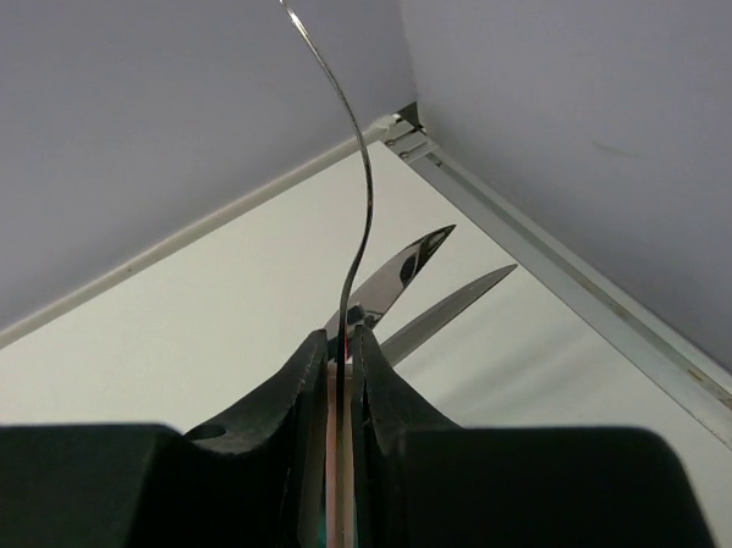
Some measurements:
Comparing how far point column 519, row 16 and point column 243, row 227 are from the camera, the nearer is point column 519, row 16.
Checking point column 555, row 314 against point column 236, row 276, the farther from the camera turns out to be point column 236, row 276.
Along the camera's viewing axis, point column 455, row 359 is 34 centimeters out.
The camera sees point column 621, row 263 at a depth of 37 centimeters.
